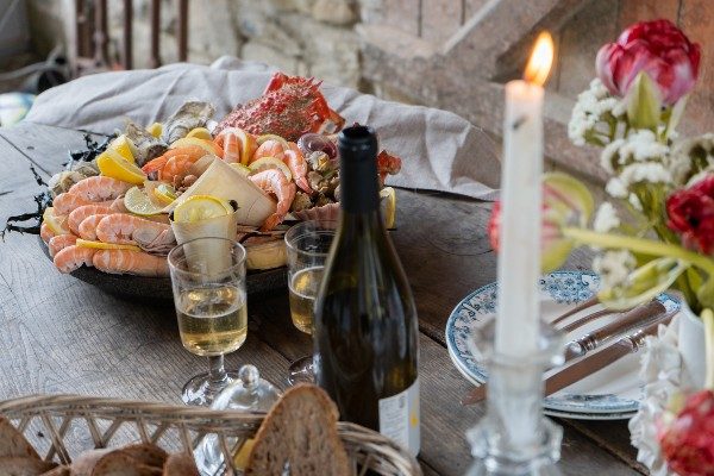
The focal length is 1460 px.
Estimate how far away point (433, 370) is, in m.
1.501
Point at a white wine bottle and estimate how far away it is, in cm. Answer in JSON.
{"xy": [367, 307], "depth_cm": 134.1}
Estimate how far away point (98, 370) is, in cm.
153.3
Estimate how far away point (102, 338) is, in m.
1.592
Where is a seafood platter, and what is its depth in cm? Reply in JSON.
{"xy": [201, 187], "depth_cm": 160.3}
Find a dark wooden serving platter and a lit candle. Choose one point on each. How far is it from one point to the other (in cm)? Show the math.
Dark wooden serving platter: pixel (164, 282), depth: about 158.4 cm
Lit candle: pixel (521, 207), depth: about 98.4 cm
Gap in the image plane: about 32.7 cm
Depth gap = 158.4 - 98.4 = 60.0 cm
Total distance = sqrt(gap in the image plane^2 + depth gap^2) = sqrt(32.7^2 + 60.0^2) = 68.3 cm
